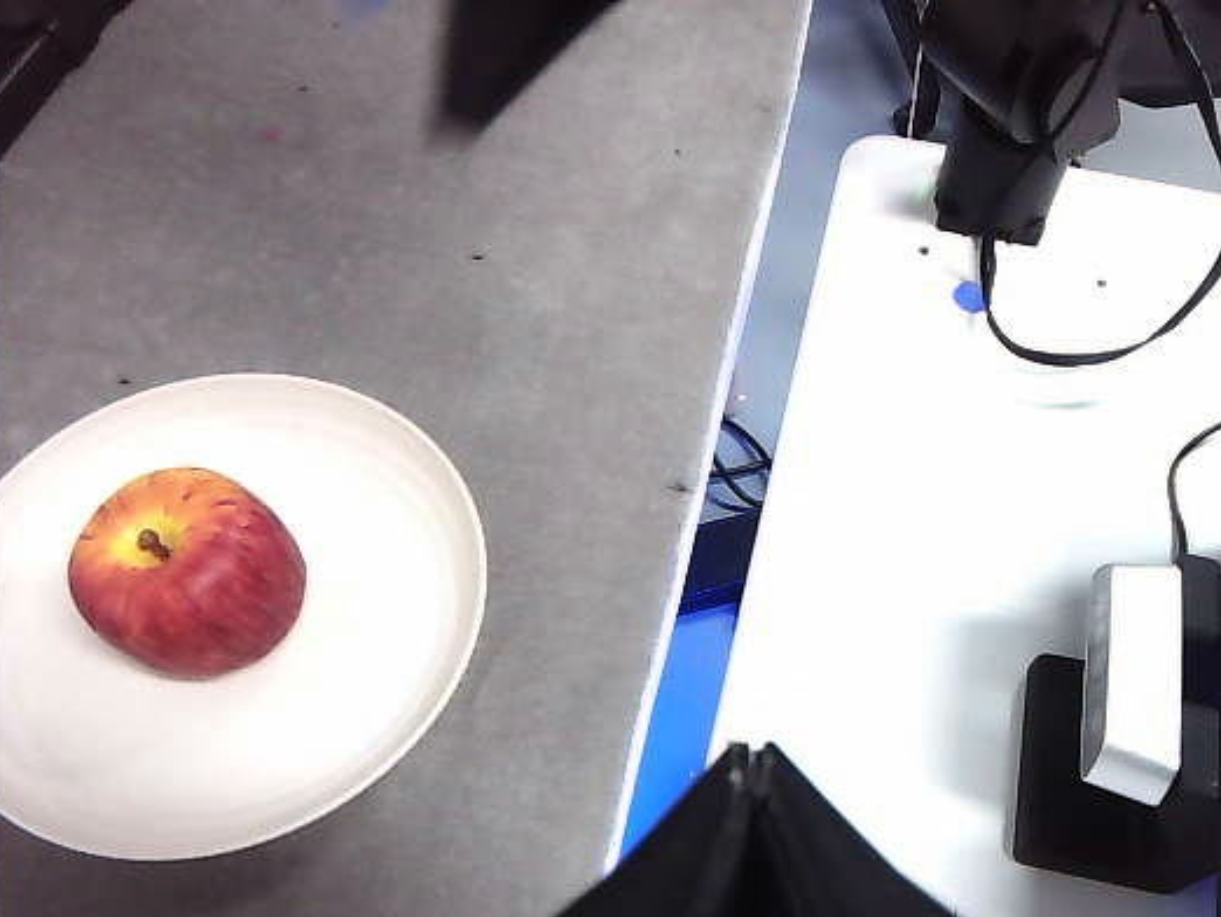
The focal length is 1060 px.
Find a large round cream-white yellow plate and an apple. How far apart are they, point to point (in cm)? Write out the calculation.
Large round cream-white yellow plate: at (118, 759), depth ≈ 39.3 cm
Apple: at (185, 571), depth ≈ 38.4 cm
Difference in the image plane ≈ 7.5 cm
Depth difference = 39.3 - 38.4 = 0.9 cm
Distance = sqrt(difference in the image plane^2 + depth difference^2) = sqrt(7.5^2 + 0.9^2) = 7.6 cm
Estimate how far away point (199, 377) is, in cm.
47.5
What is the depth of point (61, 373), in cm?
47.0
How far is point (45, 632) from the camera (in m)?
0.411
